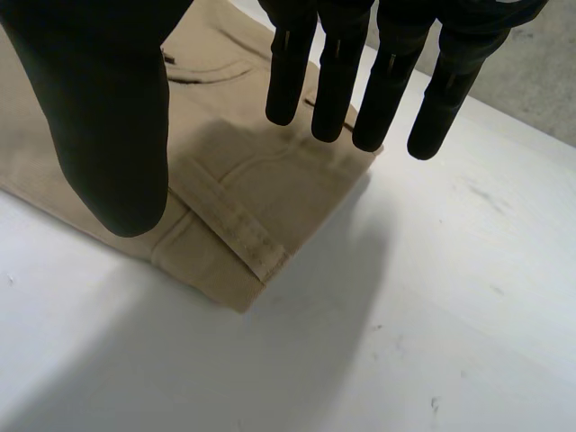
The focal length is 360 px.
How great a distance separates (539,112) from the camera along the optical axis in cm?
57.0

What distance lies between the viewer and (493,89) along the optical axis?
582 millimetres

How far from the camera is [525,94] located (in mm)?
567

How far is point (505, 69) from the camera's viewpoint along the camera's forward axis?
0.562 m

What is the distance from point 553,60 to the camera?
1.748 feet

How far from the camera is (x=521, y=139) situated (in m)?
0.479
